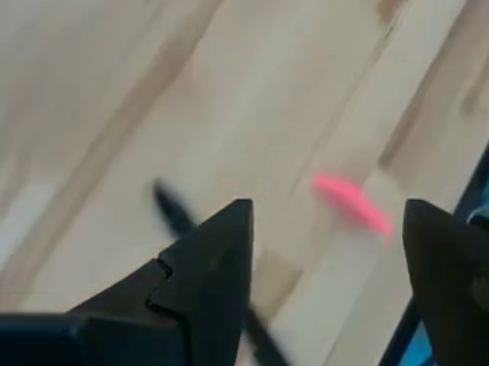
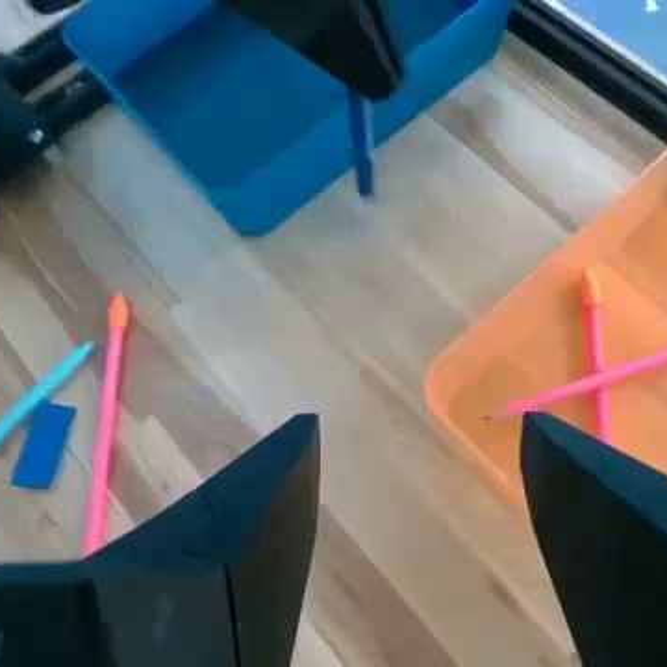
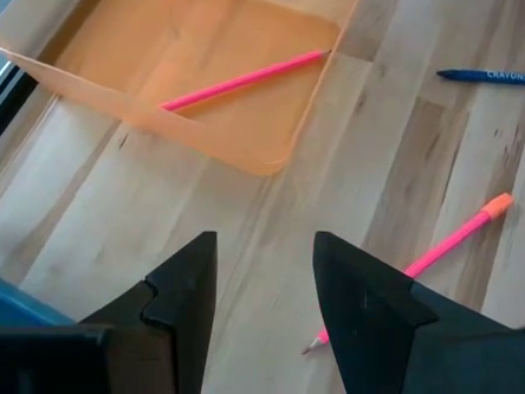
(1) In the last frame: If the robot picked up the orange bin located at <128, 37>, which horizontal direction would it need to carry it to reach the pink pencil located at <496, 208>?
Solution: right
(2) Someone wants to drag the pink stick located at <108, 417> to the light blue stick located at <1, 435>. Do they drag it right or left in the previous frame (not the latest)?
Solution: left
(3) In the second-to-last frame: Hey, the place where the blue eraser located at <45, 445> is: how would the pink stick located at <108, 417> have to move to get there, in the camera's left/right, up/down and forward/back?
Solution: left: 37 millimetres / down: 16 millimetres / back: 2 millimetres
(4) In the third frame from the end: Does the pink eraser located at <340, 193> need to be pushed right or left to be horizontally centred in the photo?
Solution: left
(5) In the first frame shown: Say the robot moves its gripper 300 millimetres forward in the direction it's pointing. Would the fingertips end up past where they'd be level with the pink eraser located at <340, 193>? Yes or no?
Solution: yes
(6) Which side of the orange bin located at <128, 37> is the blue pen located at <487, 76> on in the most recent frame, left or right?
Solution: right
